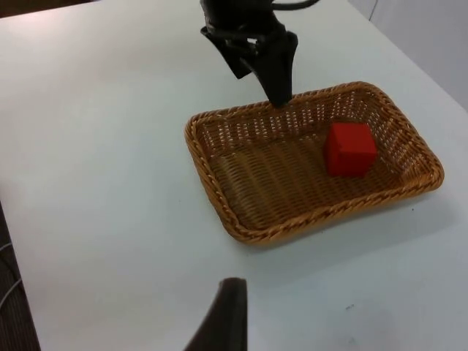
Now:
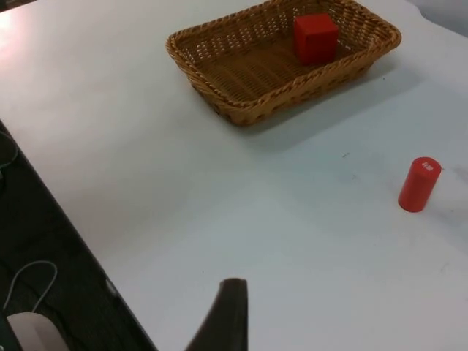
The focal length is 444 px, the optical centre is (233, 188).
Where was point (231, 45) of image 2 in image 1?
[257, 132]
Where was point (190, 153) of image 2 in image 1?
[183, 264]
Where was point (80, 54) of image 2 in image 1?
[94, 95]
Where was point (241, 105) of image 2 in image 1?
[249, 234]
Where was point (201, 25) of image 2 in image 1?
[229, 109]
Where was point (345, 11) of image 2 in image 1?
[390, 121]
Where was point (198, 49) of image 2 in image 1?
[220, 132]
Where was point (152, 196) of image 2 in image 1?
[129, 315]
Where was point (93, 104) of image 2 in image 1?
[93, 170]
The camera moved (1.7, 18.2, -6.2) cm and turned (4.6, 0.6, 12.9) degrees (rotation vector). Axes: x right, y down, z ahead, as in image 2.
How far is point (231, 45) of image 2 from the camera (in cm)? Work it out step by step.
In image 1: (257, 132)
Lens distortion: small
Corrected for the turn = (257, 132) rotated by (-4.6, -0.6, -12.9) degrees = (243, 164)
Shift in y = 164 − 45 = 119 px
Pixels from centre = 164 − 188 = -24 px
Depth = (focal length × move down − pixels from centre × move ahead) / shift = (444 × 18.2 − (-24) × (-6.2)) / 119 = (8080.8 − 148.8) / 119 = 7932 / 119 = 66.7 cm
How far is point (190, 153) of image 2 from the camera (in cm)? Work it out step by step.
In image 1: (183, 264)
Lens distortion: small
Corrected for the turn = (183, 264) rotated by (-4.6, -0.6, -12.9) degrees = (200, 311)
Shift in y = 311 − 153 = 158 px
Pixels from centre = 311 − 188 = 123 px
Depth = (focal length × move down − pixels from centre × move ahead) / shift = (444 × 18.2 − 123 × (-6.2)) / 158 = (8080.8 − (-762.6)) / 158 = 8843.4 / 158 = 56.0 cm
